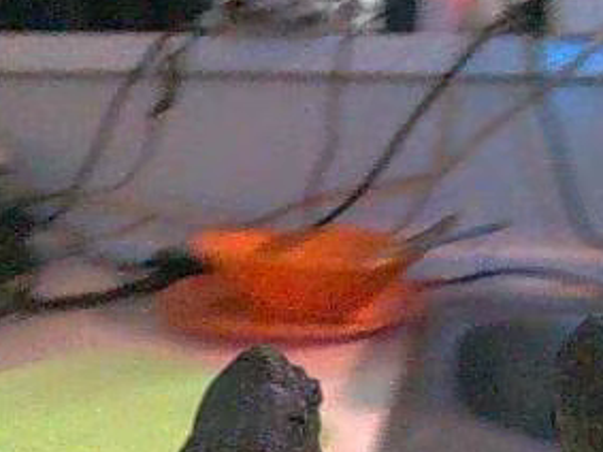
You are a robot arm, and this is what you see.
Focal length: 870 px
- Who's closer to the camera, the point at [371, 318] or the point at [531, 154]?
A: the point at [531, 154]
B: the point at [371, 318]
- B
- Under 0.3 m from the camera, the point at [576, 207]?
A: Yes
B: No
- B
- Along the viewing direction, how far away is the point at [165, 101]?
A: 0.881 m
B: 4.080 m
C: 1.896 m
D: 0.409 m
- A
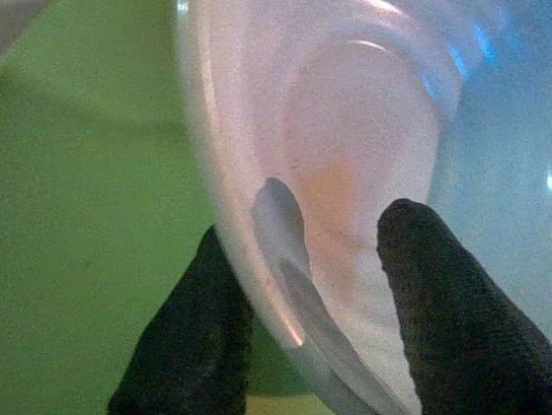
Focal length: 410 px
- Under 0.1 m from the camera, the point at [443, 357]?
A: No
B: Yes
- B
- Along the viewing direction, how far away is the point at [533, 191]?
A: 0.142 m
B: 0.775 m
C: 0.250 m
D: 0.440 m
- A
